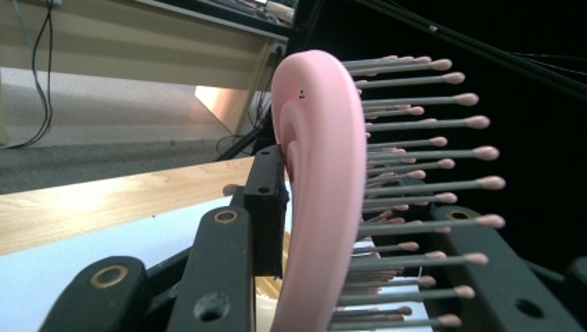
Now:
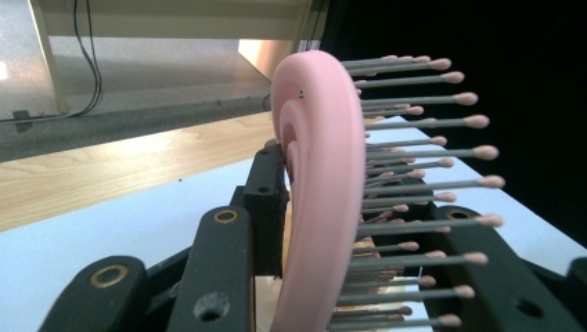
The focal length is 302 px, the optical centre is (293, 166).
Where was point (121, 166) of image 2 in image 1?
[100, 203]
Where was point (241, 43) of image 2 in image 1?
[198, 89]
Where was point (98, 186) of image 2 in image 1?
[81, 219]
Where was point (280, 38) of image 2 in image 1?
[236, 87]
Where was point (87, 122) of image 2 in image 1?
[29, 155]
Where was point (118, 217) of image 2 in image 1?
[102, 245]
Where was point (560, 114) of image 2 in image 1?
[461, 171]
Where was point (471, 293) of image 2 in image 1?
on the gripper
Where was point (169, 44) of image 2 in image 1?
[125, 83]
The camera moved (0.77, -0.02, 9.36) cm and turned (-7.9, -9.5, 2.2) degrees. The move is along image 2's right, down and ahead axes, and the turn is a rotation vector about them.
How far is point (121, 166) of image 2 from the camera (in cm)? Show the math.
In image 1: (100, 203)
Lens distortion: small
Without the rotation = (100, 203) rotated by (7.9, 9.5, -2.2) degrees = (166, 166)
Disparity in x = 166 - 121 = 45 px
Pixels from centre = 166 - 293 = -127 px
Depth = (focal length * move right - pixels from centre * move ahead) / disparity = (302 * 0.77 - (-127) * 9.36) / 45 = (232.54 - (-1188.72)) / 45 = 1421.26 / 45 = 31.6 cm
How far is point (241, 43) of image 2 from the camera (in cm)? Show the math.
In image 1: (198, 89)
Lens distortion: small
Without the rotation = (198, 89) rotated by (7.9, 9.5, -2.2) degrees = (244, 50)
Disparity in y = 50 - 43 = 7 px, too small to triangulate
Estimated depth ≈ 208.3 cm
